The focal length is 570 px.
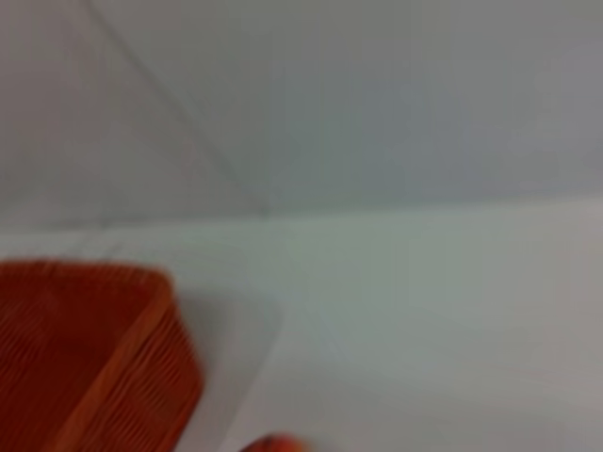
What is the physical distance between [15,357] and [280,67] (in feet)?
1.159

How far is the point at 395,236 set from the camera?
0.450 m

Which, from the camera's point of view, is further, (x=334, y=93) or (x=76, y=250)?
(x=76, y=250)

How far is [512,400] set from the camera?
0.325 m

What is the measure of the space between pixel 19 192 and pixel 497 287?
62.3 centimetres

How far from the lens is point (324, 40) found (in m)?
0.395

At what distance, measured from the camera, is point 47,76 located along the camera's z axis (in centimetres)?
53.1

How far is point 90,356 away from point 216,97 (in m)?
0.250

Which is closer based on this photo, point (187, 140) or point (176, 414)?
point (176, 414)

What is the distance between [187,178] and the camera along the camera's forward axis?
572mm

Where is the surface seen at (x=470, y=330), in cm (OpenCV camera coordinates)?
(10.4, 6.6, 36.7)

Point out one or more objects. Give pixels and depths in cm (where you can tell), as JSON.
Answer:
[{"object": "orange basket", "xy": [86, 358], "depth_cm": 50.3}, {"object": "pastry", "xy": [274, 443]}]

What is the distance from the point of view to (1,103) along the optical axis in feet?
1.940

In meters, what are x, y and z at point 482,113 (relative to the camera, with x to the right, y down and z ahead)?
(0.121, -0.079, 0.399)

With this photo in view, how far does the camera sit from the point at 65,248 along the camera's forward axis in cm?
69.3

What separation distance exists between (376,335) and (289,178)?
0.183m

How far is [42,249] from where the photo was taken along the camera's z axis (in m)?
0.719

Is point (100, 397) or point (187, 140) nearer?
point (100, 397)
